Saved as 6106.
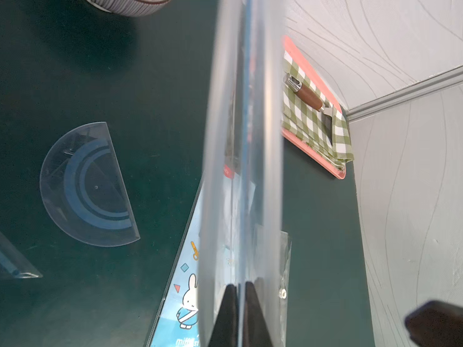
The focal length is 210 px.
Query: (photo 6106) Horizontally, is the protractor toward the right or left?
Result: left
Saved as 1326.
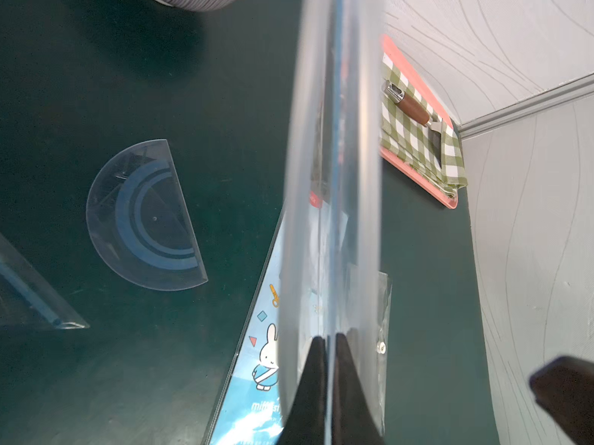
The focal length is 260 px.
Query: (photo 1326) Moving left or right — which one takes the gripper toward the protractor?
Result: left
